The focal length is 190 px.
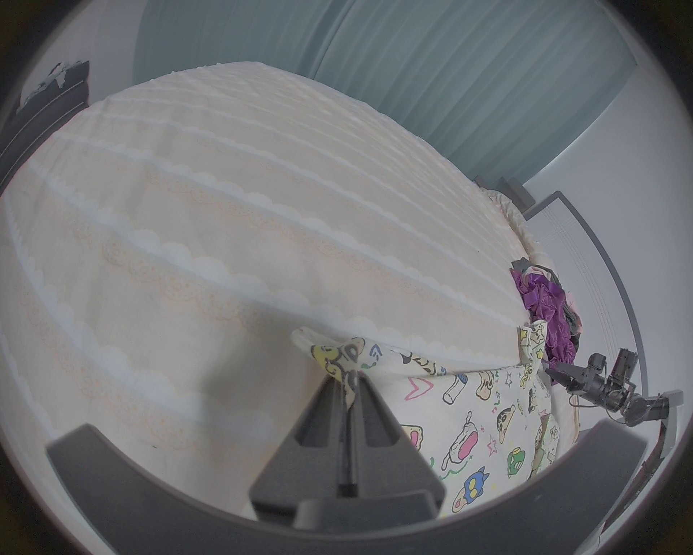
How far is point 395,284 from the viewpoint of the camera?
179 mm

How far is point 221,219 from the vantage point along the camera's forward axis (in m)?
0.128

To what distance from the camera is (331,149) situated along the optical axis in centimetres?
26.4

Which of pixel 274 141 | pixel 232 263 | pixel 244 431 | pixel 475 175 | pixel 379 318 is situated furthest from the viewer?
pixel 475 175

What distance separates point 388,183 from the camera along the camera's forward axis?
0.950ft

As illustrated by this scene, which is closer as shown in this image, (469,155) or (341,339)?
(341,339)

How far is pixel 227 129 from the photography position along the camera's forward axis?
7.23 inches

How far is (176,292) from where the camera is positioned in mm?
91

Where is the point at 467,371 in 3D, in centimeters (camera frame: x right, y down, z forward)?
(13.0, 10.1, 16.7)

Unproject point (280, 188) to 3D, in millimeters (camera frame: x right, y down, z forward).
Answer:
(-65, -89, 172)

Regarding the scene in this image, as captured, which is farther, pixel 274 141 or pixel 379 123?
pixel 379 123

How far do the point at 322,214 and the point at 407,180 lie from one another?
0.824 feet

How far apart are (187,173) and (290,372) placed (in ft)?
0.636

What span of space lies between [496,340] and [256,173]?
0.381 meters

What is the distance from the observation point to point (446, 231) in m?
0.307

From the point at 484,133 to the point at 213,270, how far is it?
63.48 inches

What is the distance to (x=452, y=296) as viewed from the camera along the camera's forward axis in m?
0.218

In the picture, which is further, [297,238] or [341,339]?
[297,238]

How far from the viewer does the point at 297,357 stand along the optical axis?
0.108m

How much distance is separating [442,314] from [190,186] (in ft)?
0.915

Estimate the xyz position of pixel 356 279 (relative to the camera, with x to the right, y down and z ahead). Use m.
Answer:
(0.009, 0.002, 0.160)

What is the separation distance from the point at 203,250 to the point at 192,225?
25mm

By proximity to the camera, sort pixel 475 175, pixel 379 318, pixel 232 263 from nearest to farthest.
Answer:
pixel 232 263
pixel 379 318
pixel 475 175
